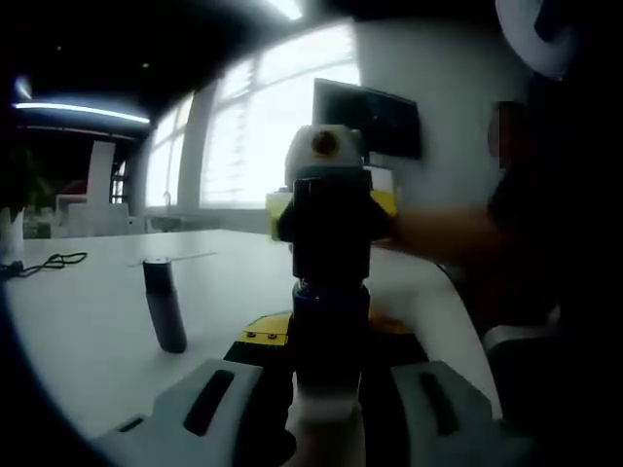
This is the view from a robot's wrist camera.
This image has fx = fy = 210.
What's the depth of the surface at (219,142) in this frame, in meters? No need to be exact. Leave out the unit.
1.86

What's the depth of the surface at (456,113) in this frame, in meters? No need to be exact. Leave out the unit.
0.90

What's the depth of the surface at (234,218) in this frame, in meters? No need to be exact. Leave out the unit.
1.76

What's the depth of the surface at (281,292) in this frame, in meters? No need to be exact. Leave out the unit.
0.30

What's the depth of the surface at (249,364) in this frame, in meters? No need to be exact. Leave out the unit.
0.06

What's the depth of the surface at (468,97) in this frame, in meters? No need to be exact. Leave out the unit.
0.85

